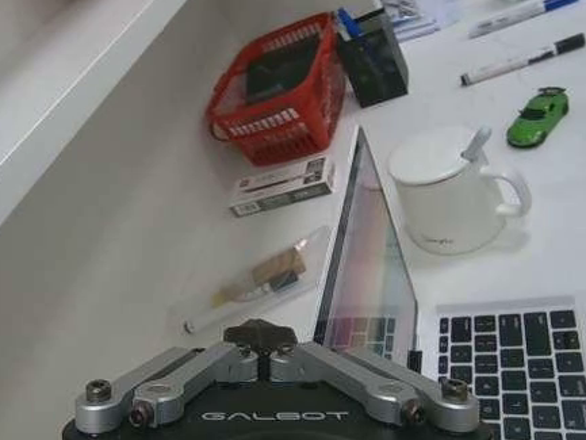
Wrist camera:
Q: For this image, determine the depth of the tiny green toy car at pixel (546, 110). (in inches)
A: around 22 in
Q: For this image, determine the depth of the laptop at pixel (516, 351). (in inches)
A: around 16 in
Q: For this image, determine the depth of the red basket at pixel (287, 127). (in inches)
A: around 29 in
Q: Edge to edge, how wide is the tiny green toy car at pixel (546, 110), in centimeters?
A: around 4 cm
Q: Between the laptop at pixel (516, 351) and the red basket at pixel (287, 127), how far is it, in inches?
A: around 17 in
